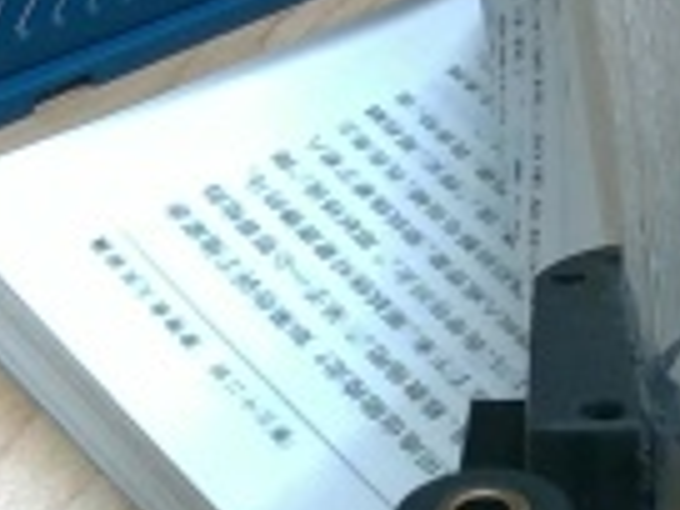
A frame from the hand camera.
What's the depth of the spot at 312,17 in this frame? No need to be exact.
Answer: That's 23 cm.
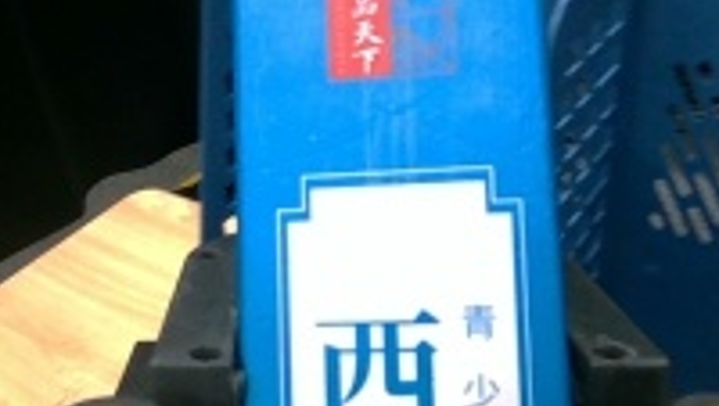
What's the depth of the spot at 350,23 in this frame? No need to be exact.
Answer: That's 8 cm.
